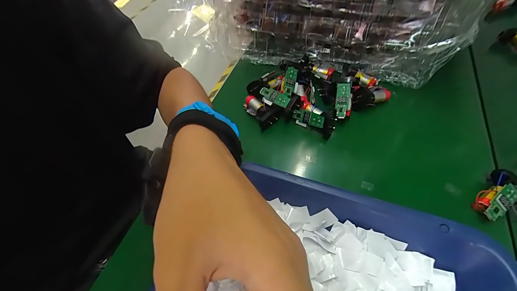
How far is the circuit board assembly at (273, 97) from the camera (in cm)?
30.6
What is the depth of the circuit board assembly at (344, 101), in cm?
29.0
